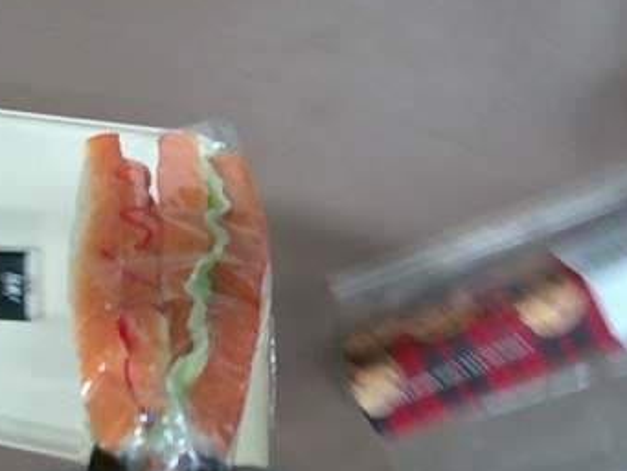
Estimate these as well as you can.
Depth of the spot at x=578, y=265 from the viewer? approximately 17.2 in
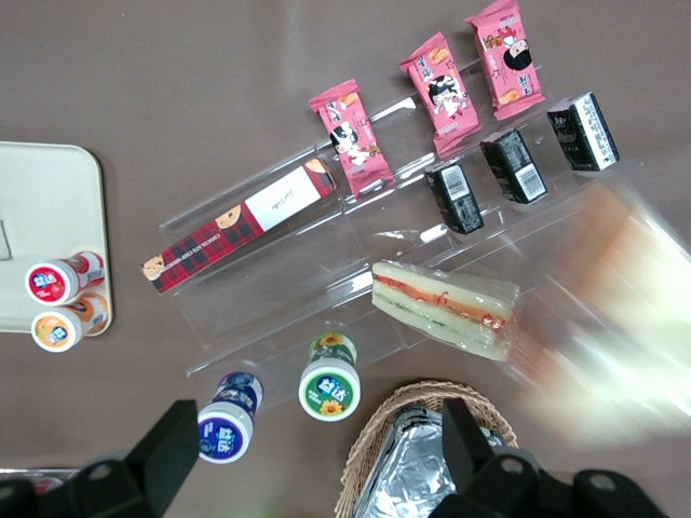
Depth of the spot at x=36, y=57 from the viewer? approximately 20.6 in
